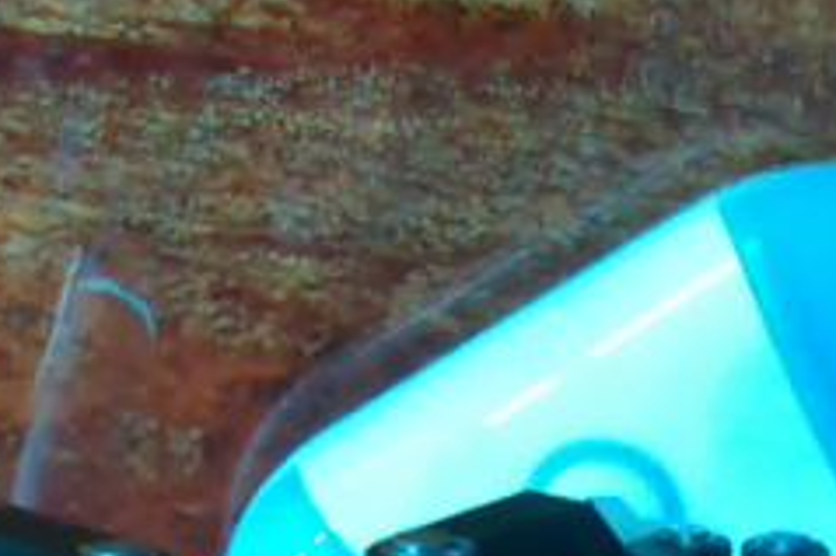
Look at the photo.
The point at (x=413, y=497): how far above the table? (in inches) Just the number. 1.1
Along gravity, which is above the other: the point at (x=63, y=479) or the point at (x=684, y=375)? point at (x=684, y=375)
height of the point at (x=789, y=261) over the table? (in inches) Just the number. 0.9
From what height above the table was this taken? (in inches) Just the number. 10.2
